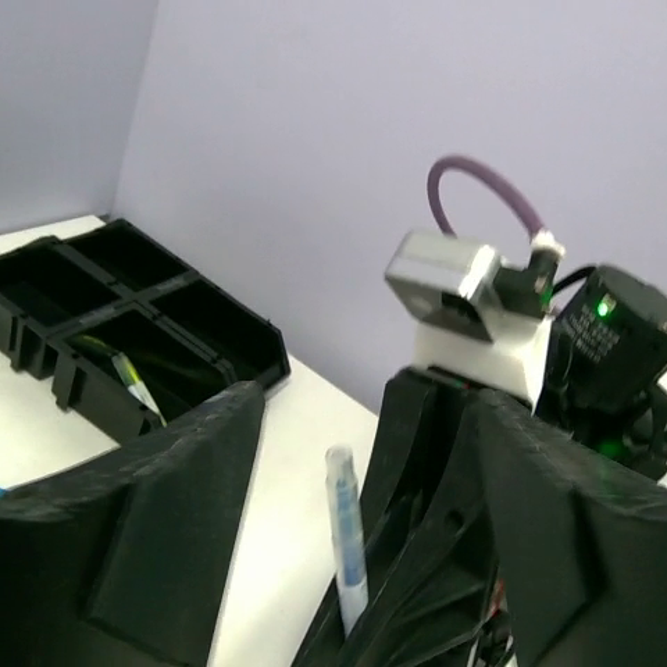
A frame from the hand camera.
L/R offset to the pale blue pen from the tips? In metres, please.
left: 0.009
